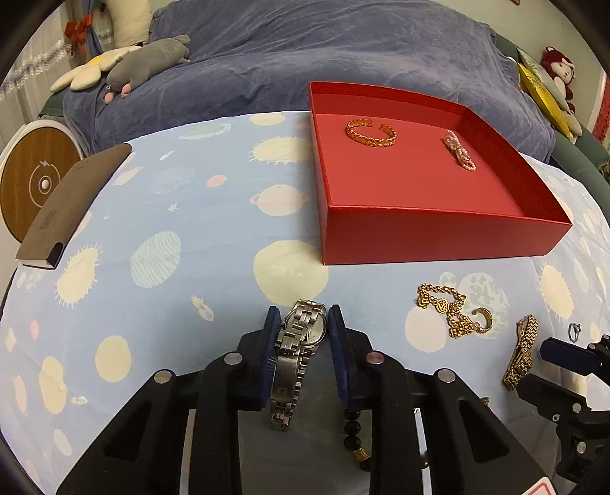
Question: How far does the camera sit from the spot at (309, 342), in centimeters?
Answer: 11.2 cm.

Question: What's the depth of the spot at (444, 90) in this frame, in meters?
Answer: 0.553 m.

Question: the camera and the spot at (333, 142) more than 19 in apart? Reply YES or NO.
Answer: NO.

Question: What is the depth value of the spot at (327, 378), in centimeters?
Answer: 10.7 cm.

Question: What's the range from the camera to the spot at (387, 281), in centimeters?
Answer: 13.9 cm.

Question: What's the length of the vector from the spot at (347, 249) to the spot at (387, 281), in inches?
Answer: 1.3 in.

